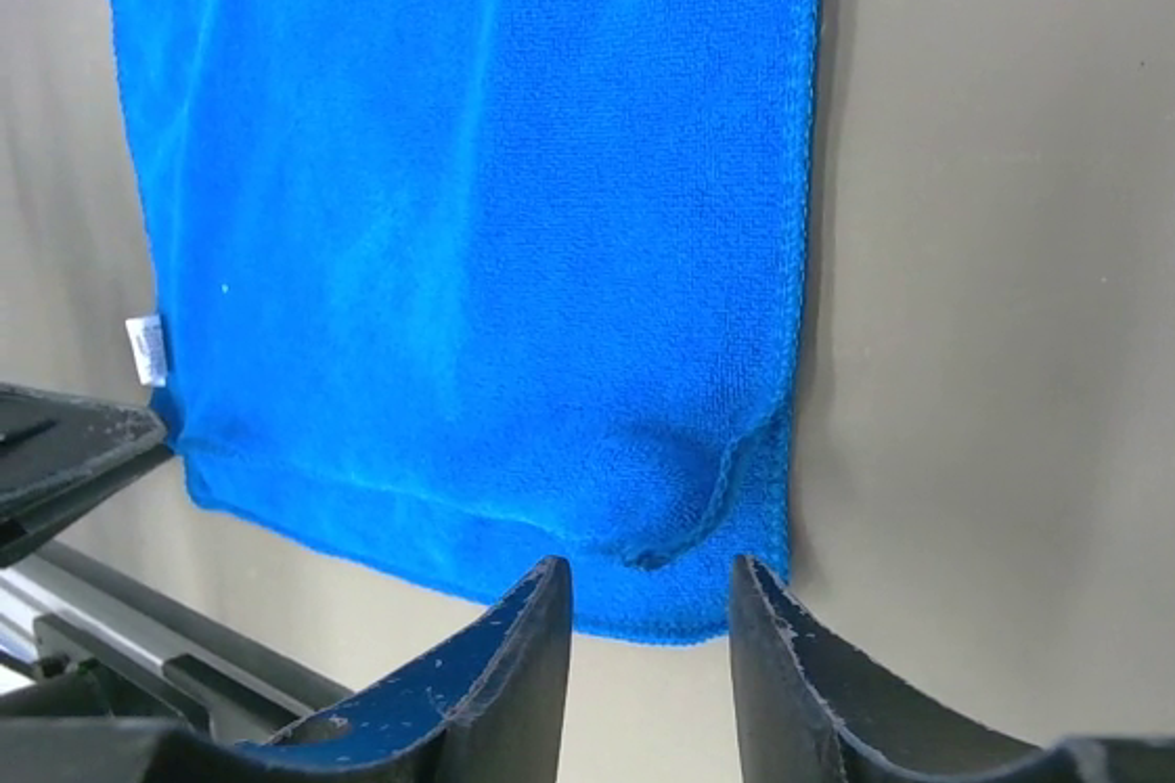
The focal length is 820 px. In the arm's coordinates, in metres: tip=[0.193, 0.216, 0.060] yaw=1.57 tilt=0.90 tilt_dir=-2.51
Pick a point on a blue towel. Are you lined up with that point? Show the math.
Blue towel: pixel (472, 202)
Where the gripper would land, going straight down: (771, 521)
Offset right in the image ≈ -0.088 m
Offset up in the image ≈ 0.074 m
Image right, in the arm's axes = (cos(yaw), sin(yaw)) = (cos(1.57), sin(1.57)) = (0.001, 1.000)
Image up, in the arm's axes = (-sin(yaw), cos(yaw)) = (-1.000, 0.001)
Move = offset right × image right + offset up × image up = -0.088 × (0.001, 1.000) + 0.074 × (-1.000, 0.001) = (-0.074, -0.088) m
New position = tip + move = (0.193, 0.216) + (-0.074, -0.088) = (0.119, 0.128) m
Distance to move = √((-0.074)² + (-0.088)²) = 0.115 m
Lined up (within 0.02 m)? 0.115 ≥ 0.02, so no
